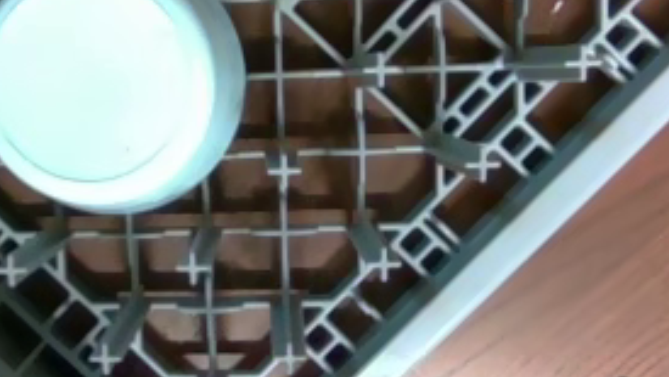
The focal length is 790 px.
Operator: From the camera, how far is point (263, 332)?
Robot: about 407 mm
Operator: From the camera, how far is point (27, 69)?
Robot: about 294 mm
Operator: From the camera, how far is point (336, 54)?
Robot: about 382 mm
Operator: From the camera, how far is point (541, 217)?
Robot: about 387 mm
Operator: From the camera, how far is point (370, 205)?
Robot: about 402 mm
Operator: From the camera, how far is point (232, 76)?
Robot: about 319 mm
